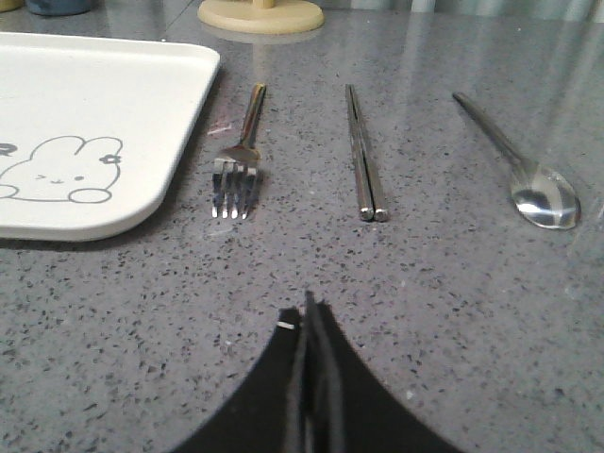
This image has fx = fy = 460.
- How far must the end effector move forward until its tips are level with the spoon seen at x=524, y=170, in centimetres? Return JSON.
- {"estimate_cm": 18}
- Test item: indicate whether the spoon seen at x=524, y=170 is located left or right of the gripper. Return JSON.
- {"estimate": "right"}
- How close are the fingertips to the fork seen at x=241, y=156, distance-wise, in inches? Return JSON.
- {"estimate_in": 6}
